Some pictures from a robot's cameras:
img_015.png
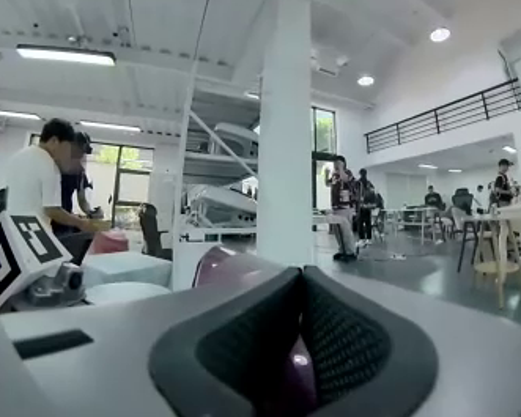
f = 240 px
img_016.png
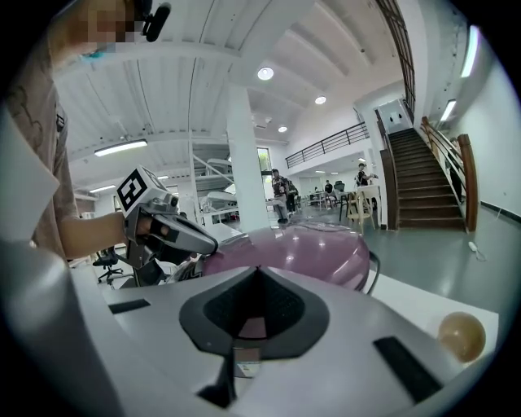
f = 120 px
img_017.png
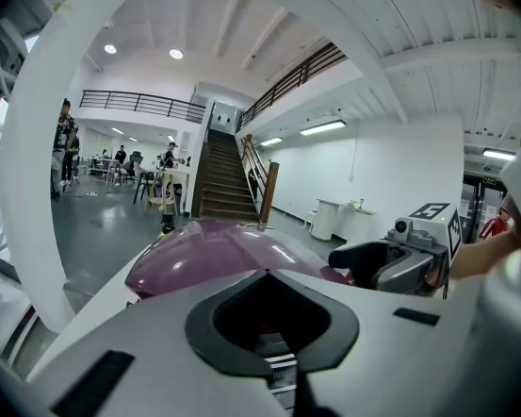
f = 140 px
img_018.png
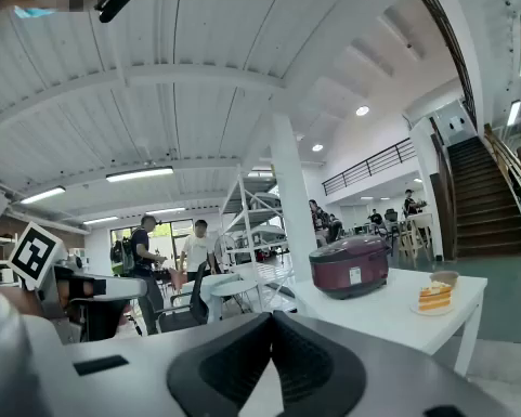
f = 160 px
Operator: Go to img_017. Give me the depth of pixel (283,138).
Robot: 468 cm
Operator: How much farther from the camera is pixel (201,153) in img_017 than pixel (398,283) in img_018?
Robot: 161 cm
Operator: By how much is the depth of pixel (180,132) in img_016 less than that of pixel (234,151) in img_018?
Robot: 106 cm
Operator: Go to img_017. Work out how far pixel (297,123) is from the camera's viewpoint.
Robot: 342 cm
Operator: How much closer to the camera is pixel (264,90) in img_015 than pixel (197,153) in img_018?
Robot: 169 cm
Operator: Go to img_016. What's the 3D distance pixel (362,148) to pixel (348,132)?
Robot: 129 cm
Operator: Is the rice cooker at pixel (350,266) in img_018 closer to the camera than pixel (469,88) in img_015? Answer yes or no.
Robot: yes
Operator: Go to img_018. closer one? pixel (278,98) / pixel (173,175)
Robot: pixel (278,98)
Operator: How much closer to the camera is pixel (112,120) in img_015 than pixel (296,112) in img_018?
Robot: 166 cm
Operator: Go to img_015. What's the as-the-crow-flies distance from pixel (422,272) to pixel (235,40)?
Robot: 359 cm
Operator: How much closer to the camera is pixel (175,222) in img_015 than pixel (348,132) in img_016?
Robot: 351 cm
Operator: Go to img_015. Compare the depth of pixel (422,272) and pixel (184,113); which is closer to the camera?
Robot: pixel (184,113)
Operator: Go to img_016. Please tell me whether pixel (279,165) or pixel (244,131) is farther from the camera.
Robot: pixel (279,165)
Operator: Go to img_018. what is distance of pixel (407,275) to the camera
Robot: 59 cm
